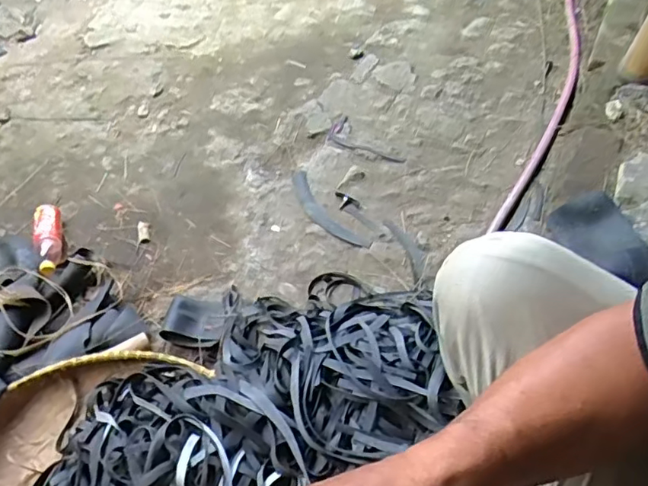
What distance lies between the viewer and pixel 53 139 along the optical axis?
1340 mm

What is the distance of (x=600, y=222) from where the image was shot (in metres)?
1.003

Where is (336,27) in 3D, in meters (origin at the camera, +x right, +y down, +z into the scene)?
(0.032, -0.594, 1.558)

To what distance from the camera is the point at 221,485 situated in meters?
0.742

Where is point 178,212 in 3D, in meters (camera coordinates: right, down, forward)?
(-0.323, -0.068, 1.210)

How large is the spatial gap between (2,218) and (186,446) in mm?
770

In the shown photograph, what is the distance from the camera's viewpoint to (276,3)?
162.0 cm

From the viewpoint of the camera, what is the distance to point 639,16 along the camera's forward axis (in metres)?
1.483

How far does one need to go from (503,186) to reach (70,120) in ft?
3.467

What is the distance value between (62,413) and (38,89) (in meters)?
0.965

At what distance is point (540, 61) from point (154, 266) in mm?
1109

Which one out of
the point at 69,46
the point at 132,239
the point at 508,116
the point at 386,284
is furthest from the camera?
the point at 69,46

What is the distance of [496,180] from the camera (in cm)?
120.2

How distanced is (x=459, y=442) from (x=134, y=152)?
118.3 cm

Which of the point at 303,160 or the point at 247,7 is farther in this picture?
the point at 247,7

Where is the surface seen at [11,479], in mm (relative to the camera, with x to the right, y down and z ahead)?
(-460, 348, 773)

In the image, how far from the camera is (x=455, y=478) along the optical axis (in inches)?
11.84

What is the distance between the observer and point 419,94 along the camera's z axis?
1.395 meters

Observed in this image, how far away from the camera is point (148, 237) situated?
3.817ft

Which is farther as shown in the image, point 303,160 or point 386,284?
point 303,160

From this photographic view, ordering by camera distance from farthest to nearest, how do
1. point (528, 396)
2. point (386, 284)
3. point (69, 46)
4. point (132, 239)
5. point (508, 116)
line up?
point (69, 46), point (508, 116), point (132, 239), point (386, 284), point (528, 396)

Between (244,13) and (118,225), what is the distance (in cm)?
78.6

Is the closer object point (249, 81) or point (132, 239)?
point (132, 239)
